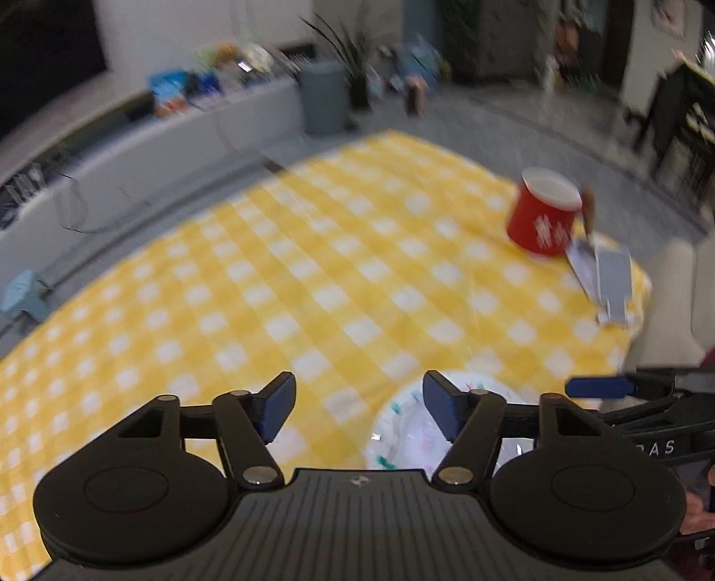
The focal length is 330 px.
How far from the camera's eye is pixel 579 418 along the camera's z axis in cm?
7.3

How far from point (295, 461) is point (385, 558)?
253 mm

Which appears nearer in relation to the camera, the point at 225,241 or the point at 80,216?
the point at 225,241

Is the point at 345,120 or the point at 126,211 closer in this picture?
the point at 126,211

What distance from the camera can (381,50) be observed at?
6.333 ft

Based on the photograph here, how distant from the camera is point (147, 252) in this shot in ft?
1.492

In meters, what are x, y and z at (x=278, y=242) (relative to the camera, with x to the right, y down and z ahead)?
(-0.111, -0.077, 0.445)

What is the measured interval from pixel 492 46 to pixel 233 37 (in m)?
2.122

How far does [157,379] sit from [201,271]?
0.163 metres

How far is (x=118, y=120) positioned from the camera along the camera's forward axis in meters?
1.212

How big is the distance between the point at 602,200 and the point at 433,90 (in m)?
1.481

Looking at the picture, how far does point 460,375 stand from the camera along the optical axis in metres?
0.286

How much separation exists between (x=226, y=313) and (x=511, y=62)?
11.312ft

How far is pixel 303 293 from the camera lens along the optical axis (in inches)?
15.16

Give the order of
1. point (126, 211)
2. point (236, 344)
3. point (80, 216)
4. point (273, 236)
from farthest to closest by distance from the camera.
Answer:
point (126, 211), point (80, 216), point (273, 236), point (236, 344)

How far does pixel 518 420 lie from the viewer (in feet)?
0.293

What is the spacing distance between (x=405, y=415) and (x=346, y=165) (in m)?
0.466

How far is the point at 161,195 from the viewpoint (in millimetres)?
1416

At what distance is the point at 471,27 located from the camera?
1.896m

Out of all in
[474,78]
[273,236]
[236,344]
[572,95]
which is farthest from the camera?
[572,95]

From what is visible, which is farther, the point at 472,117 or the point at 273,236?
the point at 472,117

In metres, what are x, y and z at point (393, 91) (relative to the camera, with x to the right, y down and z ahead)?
(0.261, -1.563, 2.164)

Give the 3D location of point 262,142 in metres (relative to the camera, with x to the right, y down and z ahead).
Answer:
(-0.531, -0.854, 1.630)
